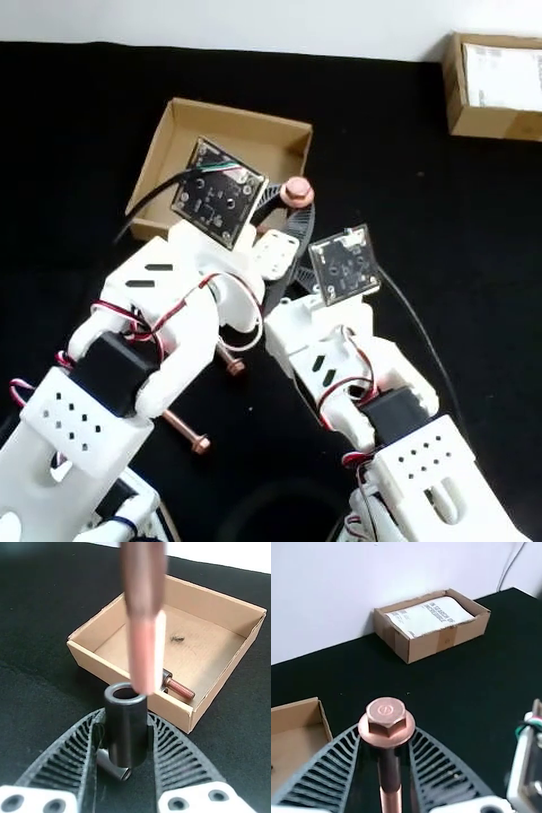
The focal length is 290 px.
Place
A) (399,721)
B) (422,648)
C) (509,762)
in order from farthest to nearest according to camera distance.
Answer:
(422,648)
(509,762)
(399,721)

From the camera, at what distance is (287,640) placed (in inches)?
18.20

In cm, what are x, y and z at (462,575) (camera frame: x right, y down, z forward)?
(12.1, -21.9, 61.8)

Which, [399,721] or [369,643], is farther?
[369,643]

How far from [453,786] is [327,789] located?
37 millimetres

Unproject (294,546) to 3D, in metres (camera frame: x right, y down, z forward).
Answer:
(-0.149, -0.174, 0.389)

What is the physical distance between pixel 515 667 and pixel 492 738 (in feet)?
0.58

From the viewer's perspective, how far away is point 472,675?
0.48 metres

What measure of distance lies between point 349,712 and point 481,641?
0.30 m

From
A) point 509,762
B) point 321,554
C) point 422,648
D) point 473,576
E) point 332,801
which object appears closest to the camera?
point 332,801

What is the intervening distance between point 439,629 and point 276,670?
267 millimetres

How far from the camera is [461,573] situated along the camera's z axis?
24.07 inches

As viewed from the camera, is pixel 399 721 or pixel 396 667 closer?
pixel 399 721

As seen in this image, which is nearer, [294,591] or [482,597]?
[294,591]

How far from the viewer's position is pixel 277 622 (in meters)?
0.44

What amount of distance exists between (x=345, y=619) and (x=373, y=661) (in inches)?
3.59

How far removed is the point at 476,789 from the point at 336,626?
461 mm

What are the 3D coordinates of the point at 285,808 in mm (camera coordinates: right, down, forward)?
(-30, 33, 72)

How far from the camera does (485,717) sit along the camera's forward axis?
0.41 m

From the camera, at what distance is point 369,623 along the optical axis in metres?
0.54

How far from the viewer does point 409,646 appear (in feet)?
1.52

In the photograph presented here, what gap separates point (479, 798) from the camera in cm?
7.6

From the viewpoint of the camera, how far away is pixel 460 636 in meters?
0.53
